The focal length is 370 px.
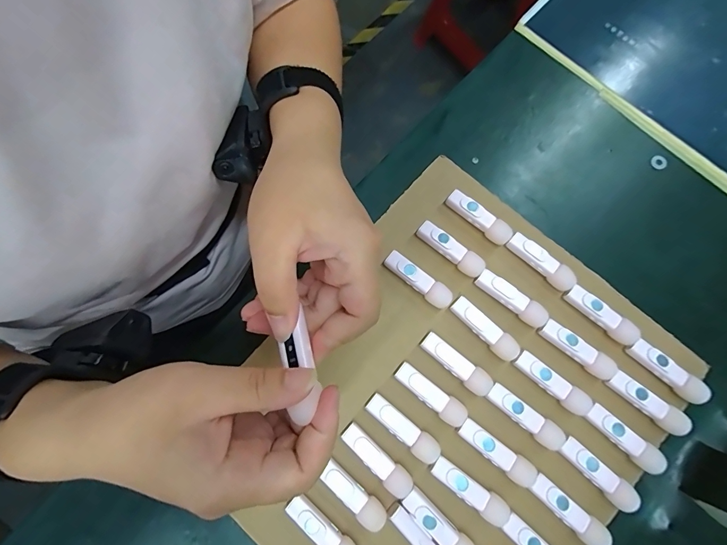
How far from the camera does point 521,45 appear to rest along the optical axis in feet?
1.311

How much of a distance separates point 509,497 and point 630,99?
0.393m

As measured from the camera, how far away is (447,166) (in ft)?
1.178

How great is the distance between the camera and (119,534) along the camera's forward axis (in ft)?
0.946

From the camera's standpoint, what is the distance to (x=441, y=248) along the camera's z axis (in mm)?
328

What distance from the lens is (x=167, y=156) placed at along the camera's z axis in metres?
0.222

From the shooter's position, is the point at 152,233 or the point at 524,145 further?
the point at 524,145

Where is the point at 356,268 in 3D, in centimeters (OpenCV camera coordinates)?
(-0.4, -0.2, 19.0)

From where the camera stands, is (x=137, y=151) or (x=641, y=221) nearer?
(x=137, y=151)

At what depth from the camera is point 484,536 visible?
11.53 inches

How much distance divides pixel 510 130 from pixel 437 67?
0.978 m

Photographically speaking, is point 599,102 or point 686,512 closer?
point 686,512

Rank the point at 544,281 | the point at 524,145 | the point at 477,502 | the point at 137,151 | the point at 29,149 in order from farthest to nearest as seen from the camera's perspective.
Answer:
1. the point at 524,145
2. the point at 544,281
3. the point at 477,502
4. the point at 137,151
5. the point at 29,149

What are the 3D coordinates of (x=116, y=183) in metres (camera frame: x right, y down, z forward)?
(-0.143, -0.051, 0.209)

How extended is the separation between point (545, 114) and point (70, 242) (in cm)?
41.6

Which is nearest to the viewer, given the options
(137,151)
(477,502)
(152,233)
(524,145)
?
(137,151)

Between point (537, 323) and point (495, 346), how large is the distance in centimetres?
4.3

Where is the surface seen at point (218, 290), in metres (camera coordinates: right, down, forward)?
(-0.151, 0.018, 0.384)

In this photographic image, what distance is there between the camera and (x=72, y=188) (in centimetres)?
19.4

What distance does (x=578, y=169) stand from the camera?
369 mm

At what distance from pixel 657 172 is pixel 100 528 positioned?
0.578m

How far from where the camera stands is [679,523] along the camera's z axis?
29.8 cm

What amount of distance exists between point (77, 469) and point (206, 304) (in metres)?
0.211
